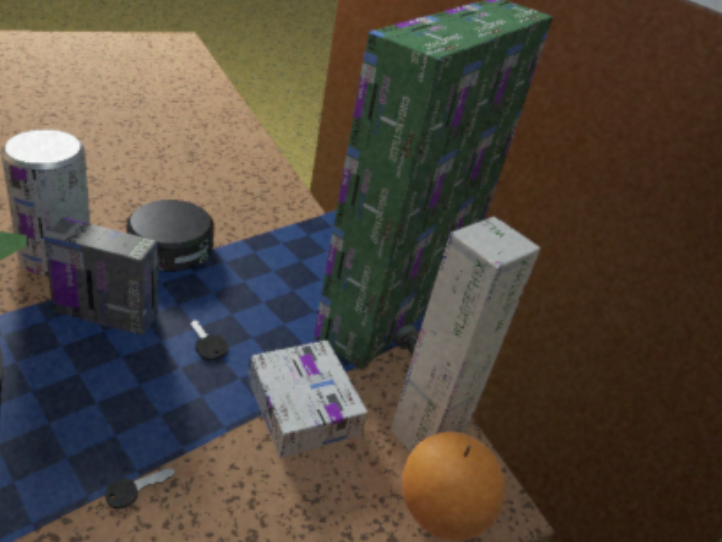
Where along the depth axis is pixel x=539, y=389, counting from the camera? (in m)

approx. 0.92 m

Where along the depth axis is the box at x=103, y=274, counting from the camera? (in m)

approx. 0.53 m

Where along the depth axis is the can at x=45, y=189, counting from the camera? (in m)

approx. 0.54 m

Where along the depth axis is pixel x=110, y=290, counting from the camera? (in m)

approx. 0.54 m

